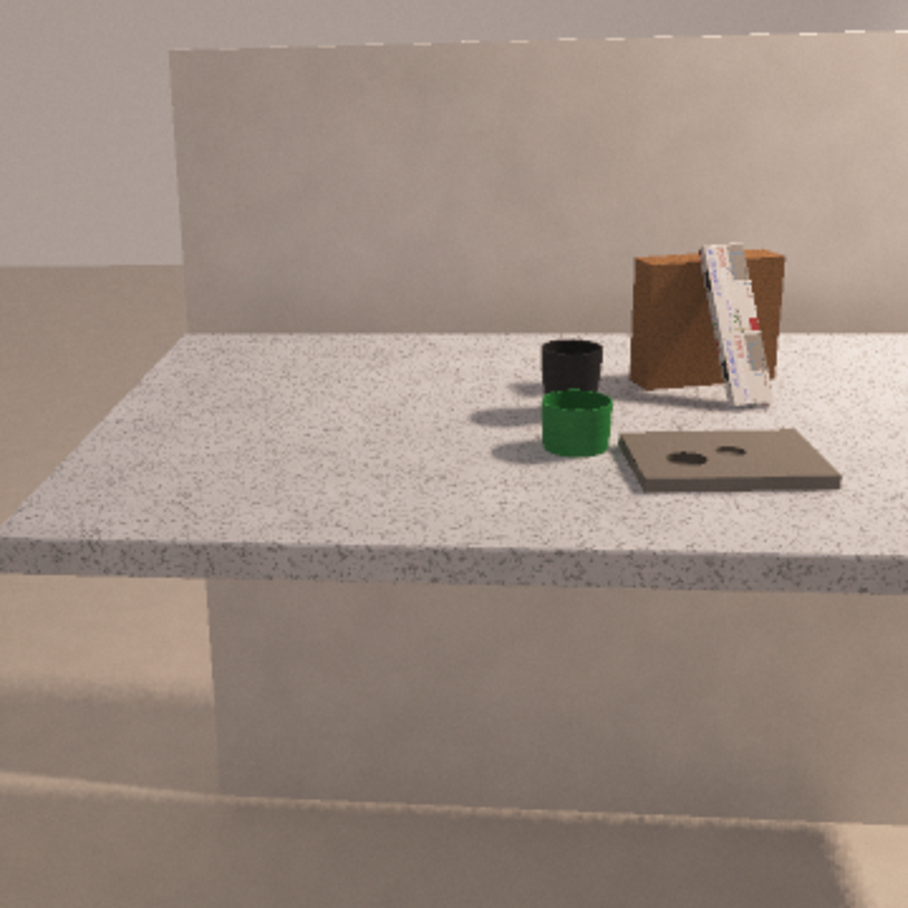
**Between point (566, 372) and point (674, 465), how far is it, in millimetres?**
about 173 millimeters

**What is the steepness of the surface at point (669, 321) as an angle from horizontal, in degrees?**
about 90°

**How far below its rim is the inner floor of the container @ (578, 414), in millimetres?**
about 38 millimeters

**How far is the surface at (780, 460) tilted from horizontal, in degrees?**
about 0°

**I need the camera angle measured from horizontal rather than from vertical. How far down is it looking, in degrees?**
about 19°

